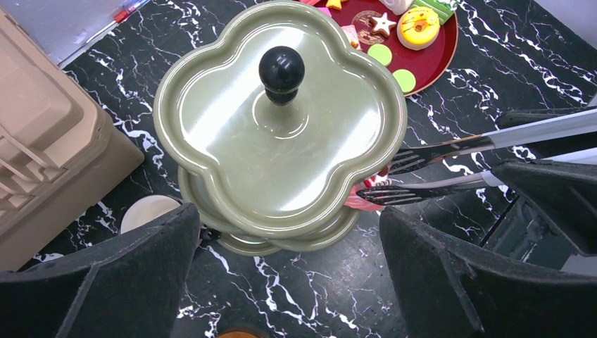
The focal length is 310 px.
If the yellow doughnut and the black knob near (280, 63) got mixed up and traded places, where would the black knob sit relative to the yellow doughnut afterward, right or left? Right
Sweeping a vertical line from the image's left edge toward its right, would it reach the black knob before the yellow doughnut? Yes
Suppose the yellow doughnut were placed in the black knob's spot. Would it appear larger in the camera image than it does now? Yes
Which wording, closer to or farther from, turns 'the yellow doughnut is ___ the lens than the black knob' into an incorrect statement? Closer to
